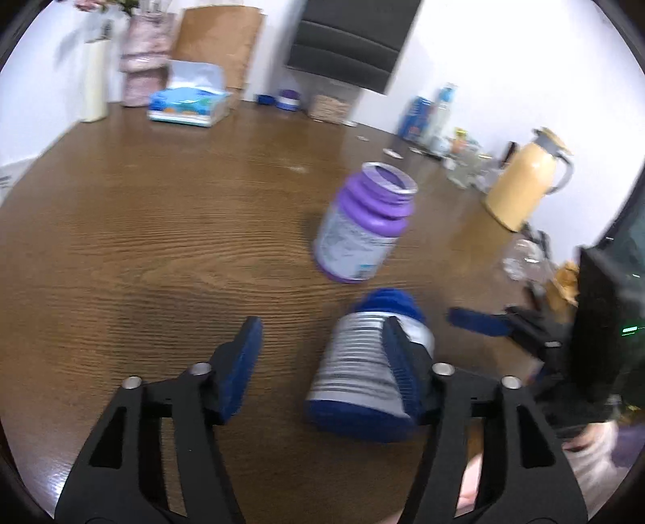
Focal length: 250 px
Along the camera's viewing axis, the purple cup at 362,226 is 189 mm out.
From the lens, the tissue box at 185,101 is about 327 mm away.
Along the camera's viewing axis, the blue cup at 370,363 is 127 mm out.
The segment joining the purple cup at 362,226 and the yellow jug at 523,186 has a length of 578 mm.
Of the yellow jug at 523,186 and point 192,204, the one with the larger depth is the yellow jug at 523,186.
